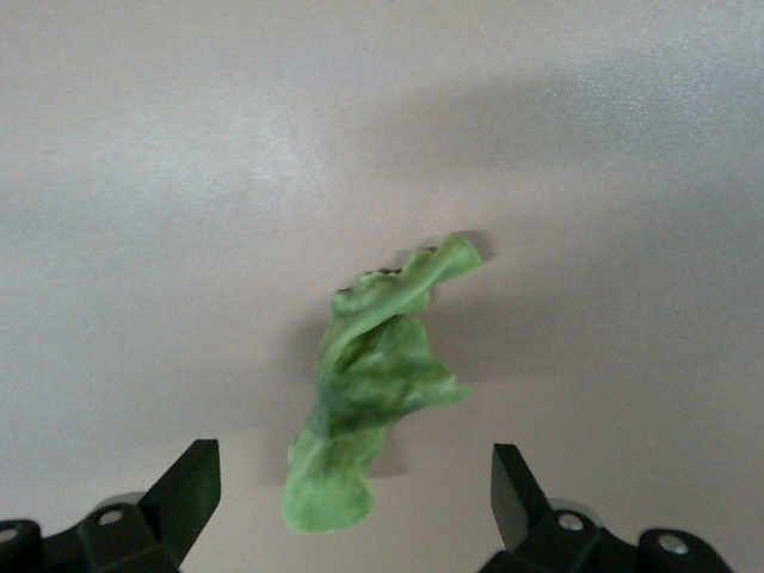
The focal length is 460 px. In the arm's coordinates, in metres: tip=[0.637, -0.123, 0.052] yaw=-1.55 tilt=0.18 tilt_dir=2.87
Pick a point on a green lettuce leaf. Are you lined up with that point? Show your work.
Green lettuce leaf: at (377, 373)
Where the gripper would land: (362, 432)
Gap right in the picture ≈ 0.006 m
Gap up in the picture ≈ 0.024 m
Picture right, in the arm's axes = (cos(yaw), sin(yaw)) = (cos(-1.55), sin(-1.55)) = (0.021, -1.000)
Picture up, in the arm's axes = (-sin(yaw), cos(yaw)) = (1.000, 0.021)
Move = gap right · picture right + gap up · picture up = 0.006 · (0.021, -1.000) + 0.024 · (1.000, 0.021) = (0.024, -0.005) m
Target = tip + move = (0.637, -0.123) + (0.024, -0.005) = (0.661, -0.128) m
Distance to move = √(0.024² + (-0.005)²) = 0.025 m
Lined up (within 0.02 m)? 0.025 ≥ 0.02, so no
